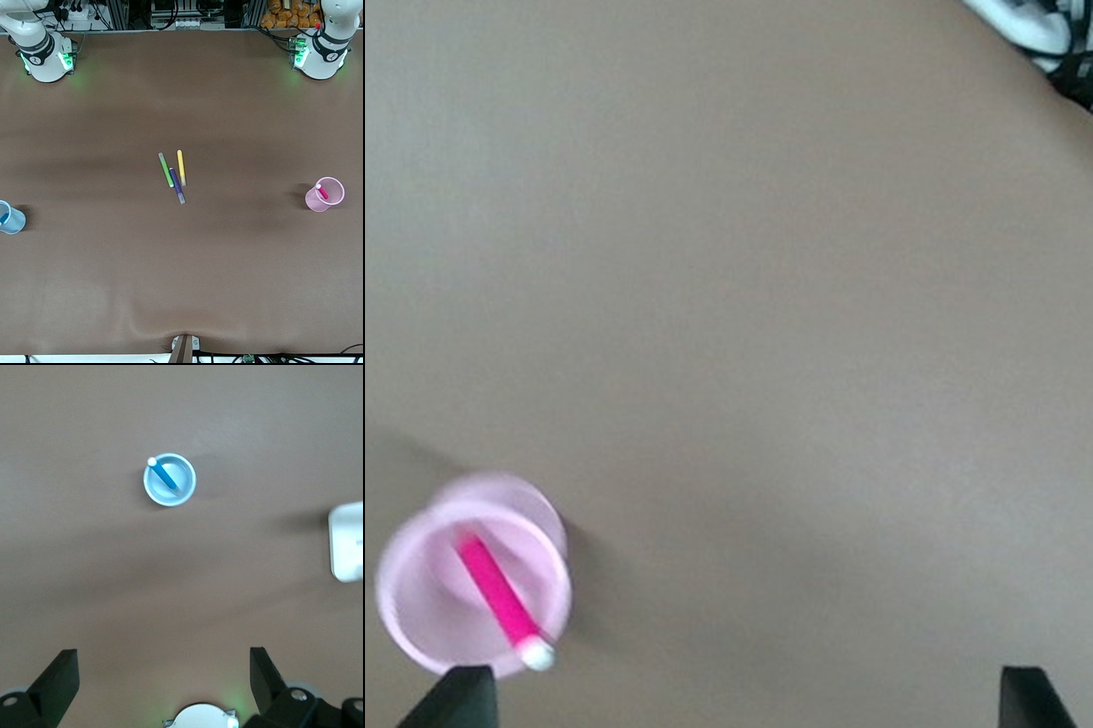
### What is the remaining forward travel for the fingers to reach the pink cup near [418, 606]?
Around 290 mm to go.

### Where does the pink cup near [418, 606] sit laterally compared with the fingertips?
Best guess: 199 mm left.

